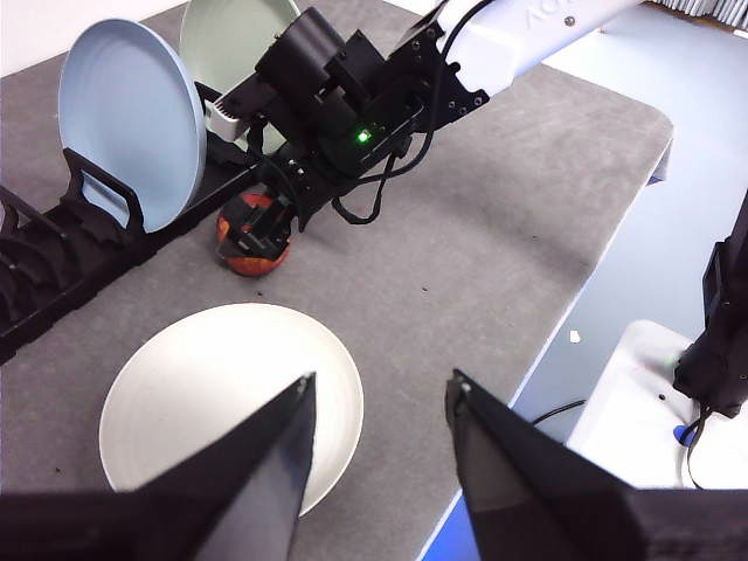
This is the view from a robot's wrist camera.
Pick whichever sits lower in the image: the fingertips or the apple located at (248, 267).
The fingertips
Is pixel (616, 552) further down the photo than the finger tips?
Yes
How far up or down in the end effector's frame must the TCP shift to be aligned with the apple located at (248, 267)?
Down by 3.8 inches
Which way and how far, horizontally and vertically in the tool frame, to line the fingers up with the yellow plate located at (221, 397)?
Left by 5.4 inches, down by 7.0 inches
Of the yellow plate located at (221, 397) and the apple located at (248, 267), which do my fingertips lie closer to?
The yellow plate
